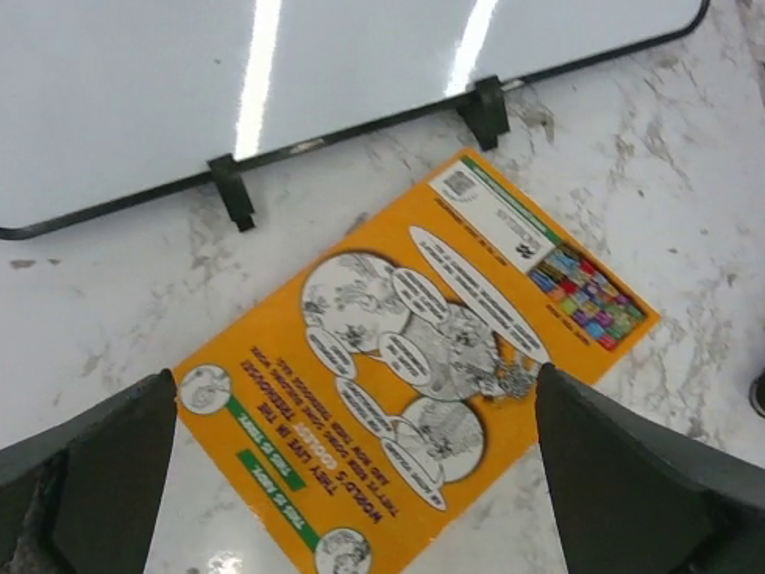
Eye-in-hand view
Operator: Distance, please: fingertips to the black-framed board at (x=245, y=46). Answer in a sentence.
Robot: The gap from the gripper tips to the black-framed board is around 8.5in.
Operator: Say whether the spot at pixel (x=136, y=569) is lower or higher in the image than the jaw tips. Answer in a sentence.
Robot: The spot at pixel (x=136, y=569) is lower in the image.
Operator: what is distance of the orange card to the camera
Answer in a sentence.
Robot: The orange card appears at a camera distance of 10.8in.
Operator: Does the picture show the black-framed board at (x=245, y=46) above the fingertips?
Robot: Yes.
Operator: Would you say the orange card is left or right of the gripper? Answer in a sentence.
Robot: The side of the gripper that the orange card is on is the right.
